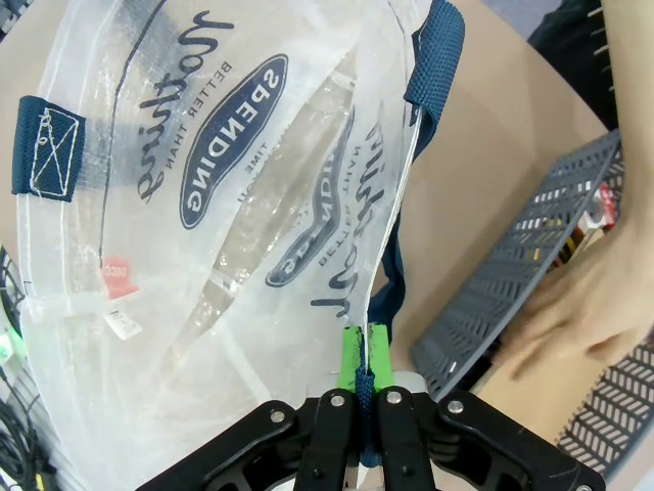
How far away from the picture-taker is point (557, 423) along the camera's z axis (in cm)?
36.8

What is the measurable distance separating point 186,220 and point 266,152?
0.087 metres

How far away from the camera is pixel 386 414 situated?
90mm

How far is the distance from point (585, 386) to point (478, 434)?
16.89 inches

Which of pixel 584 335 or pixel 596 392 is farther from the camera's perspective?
pixel 596 392

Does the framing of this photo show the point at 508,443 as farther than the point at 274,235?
No

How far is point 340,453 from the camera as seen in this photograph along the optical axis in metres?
0.078

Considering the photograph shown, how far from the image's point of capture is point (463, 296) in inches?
13.15

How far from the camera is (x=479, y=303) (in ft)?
0.958

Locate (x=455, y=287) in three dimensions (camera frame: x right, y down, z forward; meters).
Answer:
(0.128, 0.035, 0.354)

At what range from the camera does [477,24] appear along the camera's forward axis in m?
0.337

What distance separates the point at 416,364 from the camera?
1.087 feet

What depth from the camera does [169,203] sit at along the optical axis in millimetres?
284

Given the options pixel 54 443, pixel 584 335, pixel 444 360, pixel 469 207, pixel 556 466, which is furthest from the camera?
pixel 54 443

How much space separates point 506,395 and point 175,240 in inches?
14.30

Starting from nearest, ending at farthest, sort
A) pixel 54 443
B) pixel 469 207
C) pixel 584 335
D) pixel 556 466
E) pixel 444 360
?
1. pixel 556 466
2. pixel 584 335
3. pixel 444 360
4. pixel 469 207
5. pixel 54 443

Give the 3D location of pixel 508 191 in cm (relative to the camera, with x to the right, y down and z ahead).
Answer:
(18.9, -6.4, 35.1)

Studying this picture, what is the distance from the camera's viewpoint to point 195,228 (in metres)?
0.296

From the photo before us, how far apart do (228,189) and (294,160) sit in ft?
0.197

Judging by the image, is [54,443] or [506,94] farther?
[54,443]

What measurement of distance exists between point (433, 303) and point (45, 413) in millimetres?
671

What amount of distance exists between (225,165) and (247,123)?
39 millimetres

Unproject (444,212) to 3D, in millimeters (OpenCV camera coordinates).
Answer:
(115, -40, 350)
